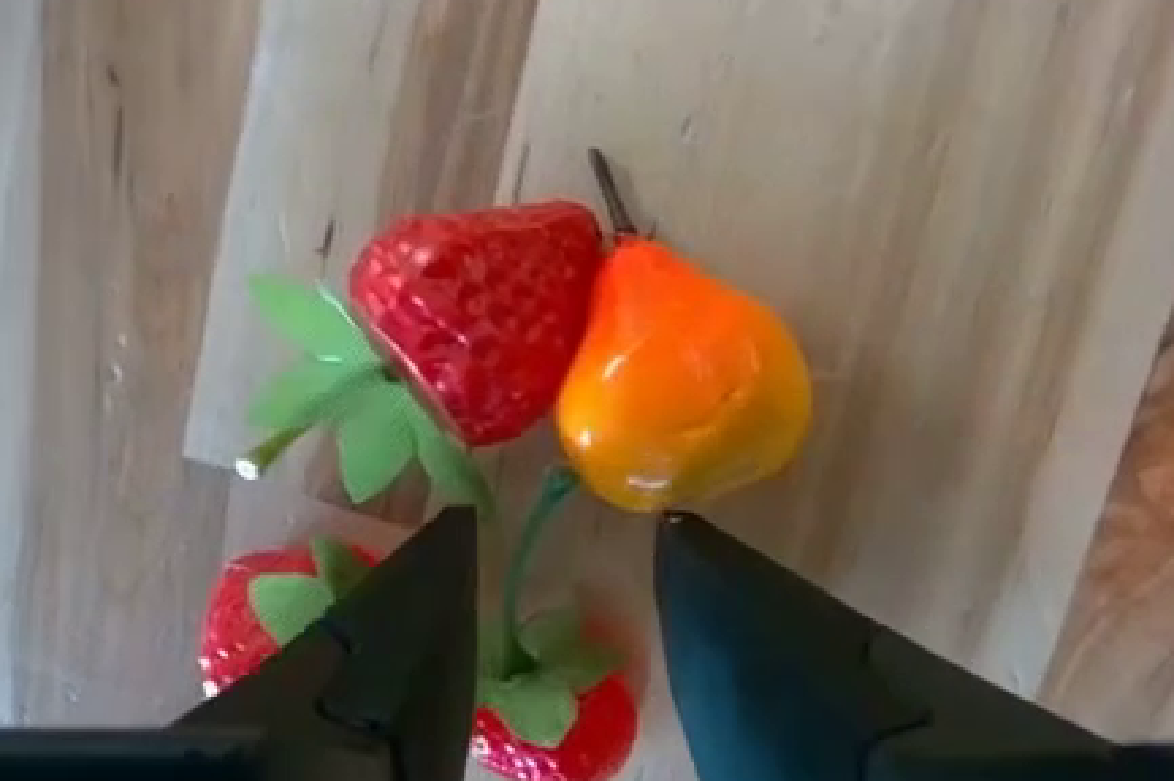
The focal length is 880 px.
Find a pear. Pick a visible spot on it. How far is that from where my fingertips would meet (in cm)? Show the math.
Where the fingertips would meet: at (564, 564), depth ≈ 11.0 cm
Pear: at (687, 383), depth ≈ 9.7 cm
Forward = object depth - fingertip depth = 9.7 - 11.0 = -1.3 cm
Right of the fingertips ≈ 1.2 cm
Down from the fingertips ≈ -2.2 cm
Straight-line distance = sqrt(forward^2 + right^2 + down^2) = sqrt((-1.3)^2 + 1.2^2 + (-2.2)^2) = 2.8 cm
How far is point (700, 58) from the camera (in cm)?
11.9
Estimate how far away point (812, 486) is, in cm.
12.0
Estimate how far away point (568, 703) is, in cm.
11.3
